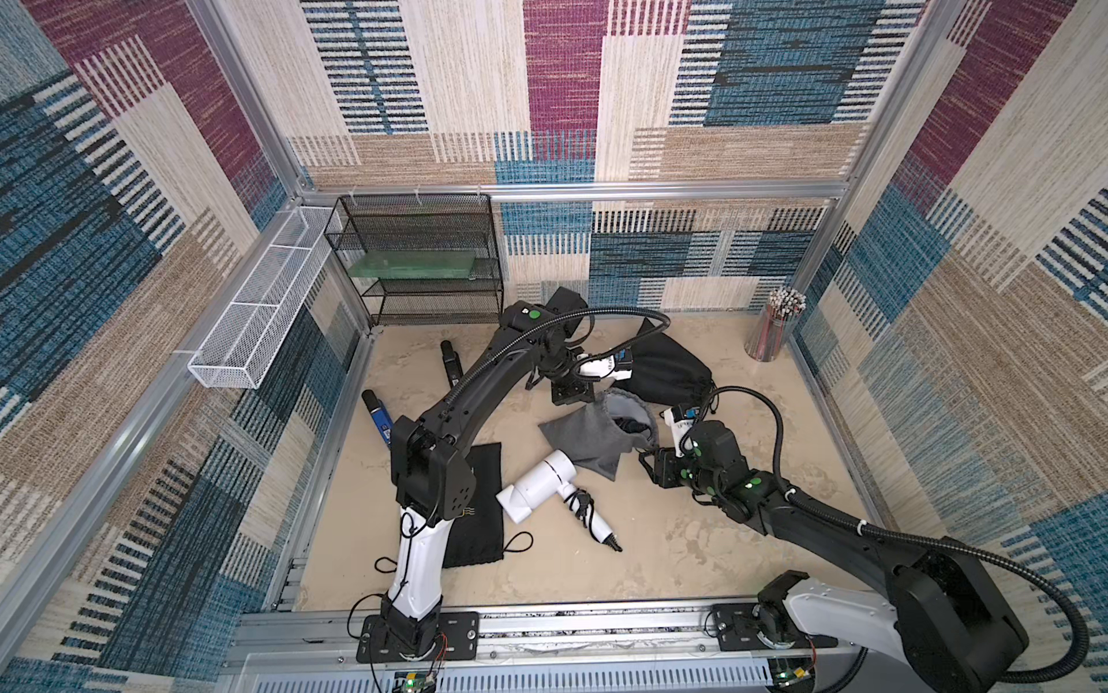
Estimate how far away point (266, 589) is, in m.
0.846
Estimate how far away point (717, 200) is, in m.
1.015
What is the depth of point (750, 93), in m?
0.822
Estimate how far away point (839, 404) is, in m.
1.056
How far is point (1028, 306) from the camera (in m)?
0.615
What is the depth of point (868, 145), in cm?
88.7
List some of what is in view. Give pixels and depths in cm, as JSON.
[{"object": "white wire mesh basket", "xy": [240, 347], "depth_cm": 72.0}, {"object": "green tray on shelf", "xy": [383, 265], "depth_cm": 100.6}, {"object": "black wire mesh shelf", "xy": [410, 259], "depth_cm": 108.9}, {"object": "striped pencil cup", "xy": [764, 343], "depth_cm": 108.8}]
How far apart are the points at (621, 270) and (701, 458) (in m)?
0.618
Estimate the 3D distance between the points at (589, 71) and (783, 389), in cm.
83.4
